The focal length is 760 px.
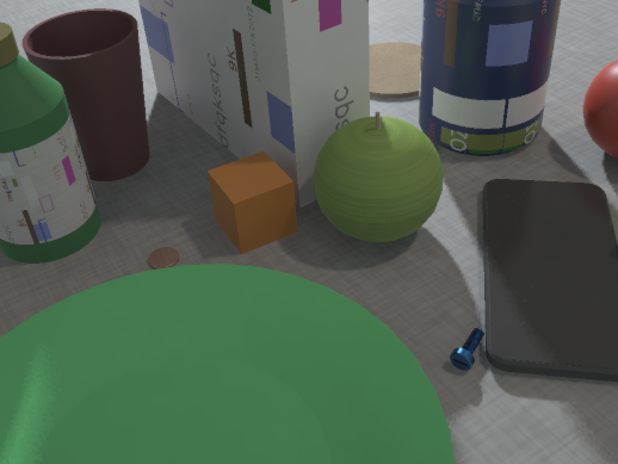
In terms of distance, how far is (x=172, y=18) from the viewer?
0.509m

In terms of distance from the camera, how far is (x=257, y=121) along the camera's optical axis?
46.8 centimetres

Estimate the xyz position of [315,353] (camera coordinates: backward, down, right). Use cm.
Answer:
(-36.8, 5.9, 0.3)

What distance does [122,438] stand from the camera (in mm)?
345

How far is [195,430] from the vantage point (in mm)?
346

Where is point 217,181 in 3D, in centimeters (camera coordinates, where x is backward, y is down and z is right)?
(-43.4, -2.9, -5.3)

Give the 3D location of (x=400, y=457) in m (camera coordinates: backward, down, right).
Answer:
(-0.318, 0.094, 0.038)

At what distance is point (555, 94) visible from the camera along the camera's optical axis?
1.829 feet

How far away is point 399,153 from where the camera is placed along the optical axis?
0.401 metres

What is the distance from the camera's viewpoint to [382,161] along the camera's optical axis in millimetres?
398

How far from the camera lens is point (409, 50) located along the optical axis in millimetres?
616

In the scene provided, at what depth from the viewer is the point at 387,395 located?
341 mm

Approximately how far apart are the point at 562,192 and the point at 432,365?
15.3cm
